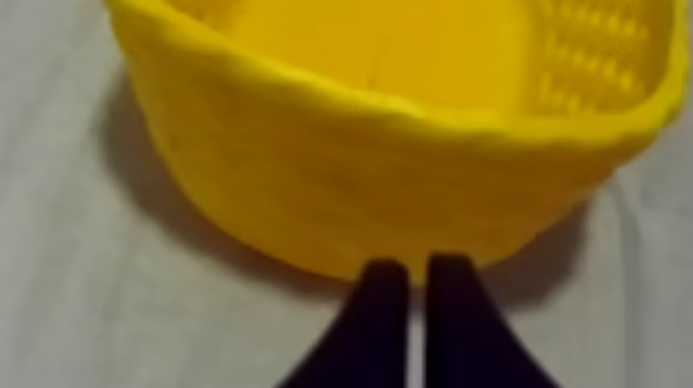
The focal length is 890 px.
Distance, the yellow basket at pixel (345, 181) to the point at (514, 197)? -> 0.045 m
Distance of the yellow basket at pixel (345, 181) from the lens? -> 0.229 m
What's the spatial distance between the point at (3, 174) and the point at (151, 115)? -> 0.078 m
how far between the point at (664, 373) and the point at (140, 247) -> 0.190 m
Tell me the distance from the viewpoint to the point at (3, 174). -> 0.300 m
